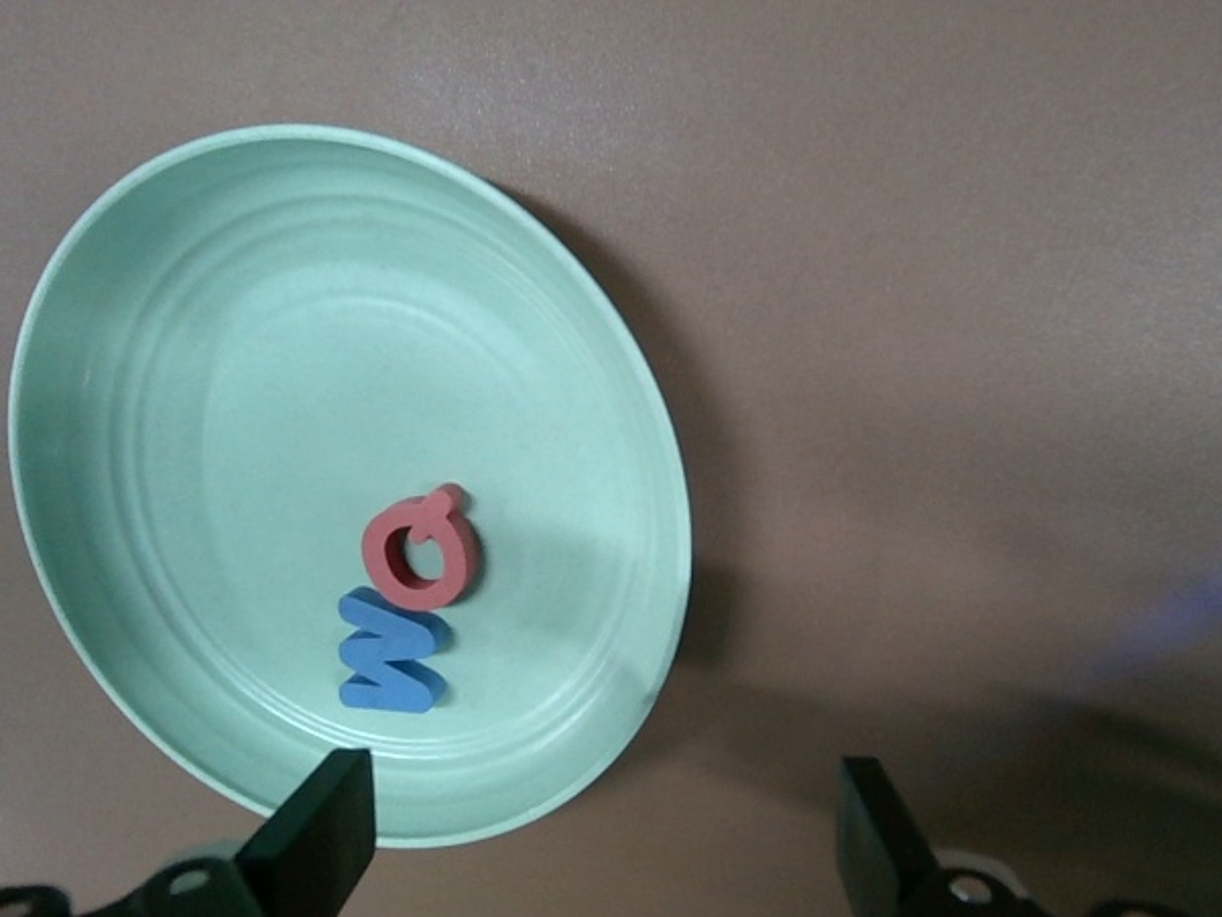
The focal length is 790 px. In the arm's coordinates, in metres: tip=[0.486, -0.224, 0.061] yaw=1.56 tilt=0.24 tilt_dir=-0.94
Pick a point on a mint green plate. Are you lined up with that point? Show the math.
Mint green plate: pixel (592, 389)
Where the gripper would land: (646, 705)
Error right in the picture ~ -0.017 m
Error up in the picture ~ 0.079 m
Picture right, in the arm's axes = (cos(yaw), sin(yaw)) = (cos(1.56), sin(1.56)) = (0.011, 1.000)
Picture up, in the arm's axes = (-sin(yaw), cos(yaw)) = (-1.000, 0.011)
Move = error right * picture right + error up * picture up = -0.017 * (0.011, 1.000) + 0.079 * (-1.000, 0.011) = (-0.079, -0.016) m
New position = tip + move = (0.486, -0.224) + (-0.079, -0.016) = (0.407, -0.240) m
Length of the move = sqrt((-0.079)**2 + (-0.016)**2) = 0.081 m
Lined up (within 0.02 m)? 0.081 >= 0.02, so no
